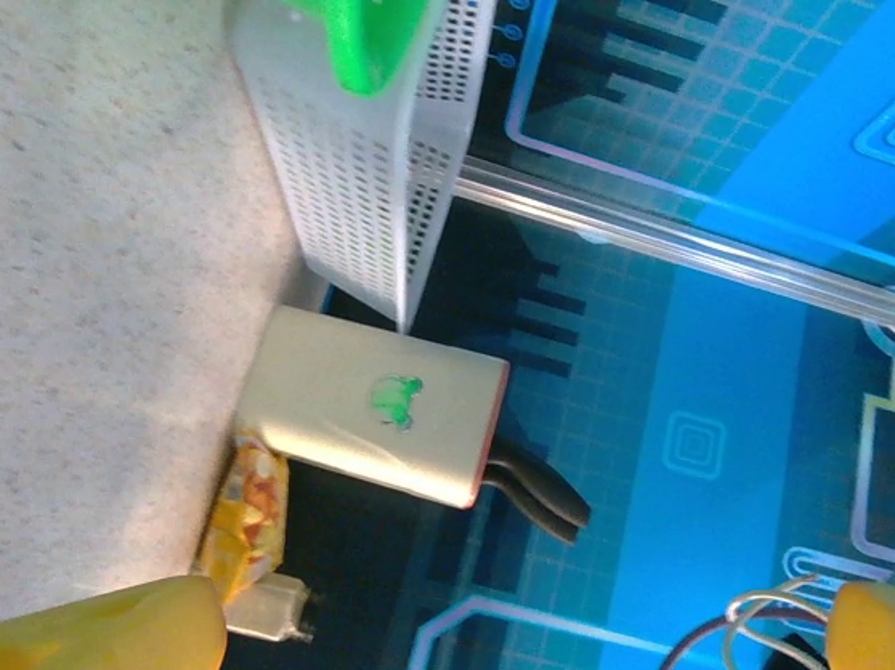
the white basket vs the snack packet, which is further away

I think the snack packet.

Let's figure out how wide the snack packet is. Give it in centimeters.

Roughly 5.8 cm.

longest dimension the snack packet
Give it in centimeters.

About 11.5 cm.

